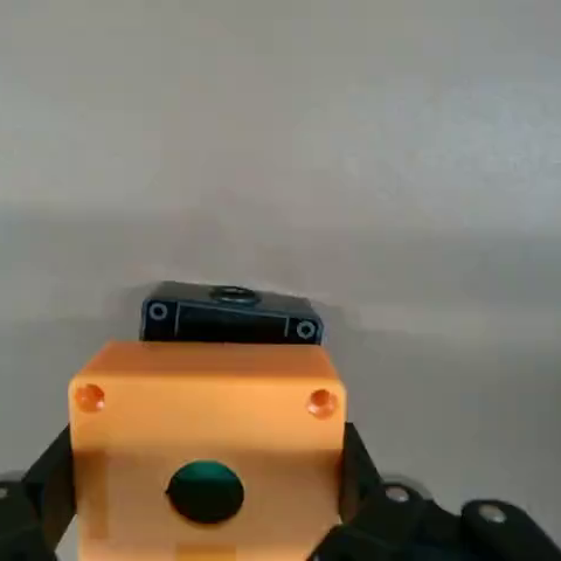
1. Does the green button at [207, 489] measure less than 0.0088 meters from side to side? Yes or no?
no
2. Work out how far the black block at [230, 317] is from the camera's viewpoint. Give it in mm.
173 millimeters
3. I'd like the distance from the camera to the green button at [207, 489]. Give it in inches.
5.0 inches
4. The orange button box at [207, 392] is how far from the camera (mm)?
123 millimeters
